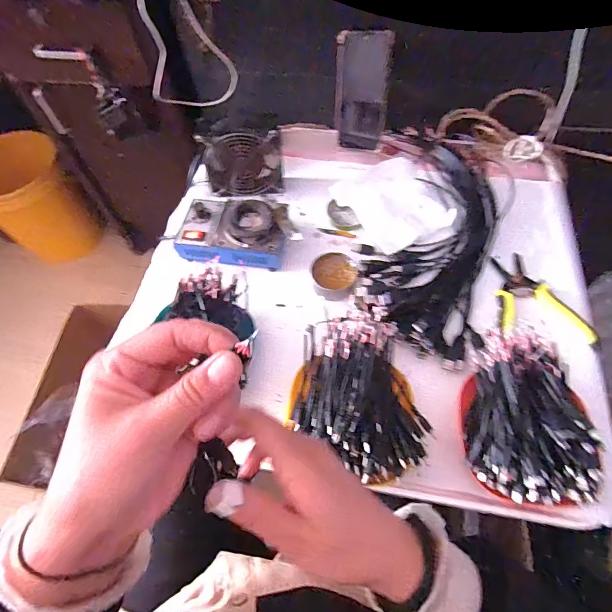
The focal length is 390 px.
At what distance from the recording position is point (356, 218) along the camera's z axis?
23.48 inches

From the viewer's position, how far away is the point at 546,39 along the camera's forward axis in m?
0.548

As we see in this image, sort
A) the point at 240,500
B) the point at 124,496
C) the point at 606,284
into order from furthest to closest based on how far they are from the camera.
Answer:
the point at 606,284
the point at 240,500
the point at 124,496

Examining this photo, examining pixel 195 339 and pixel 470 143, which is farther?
pixel 470 143

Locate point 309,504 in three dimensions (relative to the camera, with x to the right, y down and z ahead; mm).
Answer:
(2, 116, 226)

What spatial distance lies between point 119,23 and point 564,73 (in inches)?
27.24

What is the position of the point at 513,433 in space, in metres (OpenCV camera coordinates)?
(0.202, 0.124, 0.378)

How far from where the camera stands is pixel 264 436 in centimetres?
23.7

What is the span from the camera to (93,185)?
108.5 cm

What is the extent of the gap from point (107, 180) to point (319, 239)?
2.597 feet

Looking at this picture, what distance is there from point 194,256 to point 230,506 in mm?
401

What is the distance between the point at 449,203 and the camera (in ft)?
1.965

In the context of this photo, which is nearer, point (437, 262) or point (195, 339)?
point (195, 339)

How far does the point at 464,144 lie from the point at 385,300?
0.365 metres

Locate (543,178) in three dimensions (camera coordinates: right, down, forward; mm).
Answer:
(386, -208, 631)

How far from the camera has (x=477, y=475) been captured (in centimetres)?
39.0

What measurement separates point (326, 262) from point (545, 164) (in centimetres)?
40.7

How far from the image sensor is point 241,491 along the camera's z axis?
21.9 cm

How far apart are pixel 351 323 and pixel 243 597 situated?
0.275 m

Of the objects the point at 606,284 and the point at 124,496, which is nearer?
the point at 124,496

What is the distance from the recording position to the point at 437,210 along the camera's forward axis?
1.951 feet

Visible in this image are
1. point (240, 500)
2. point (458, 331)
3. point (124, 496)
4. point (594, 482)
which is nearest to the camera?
point (124, 496)

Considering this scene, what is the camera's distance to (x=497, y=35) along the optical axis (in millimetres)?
571
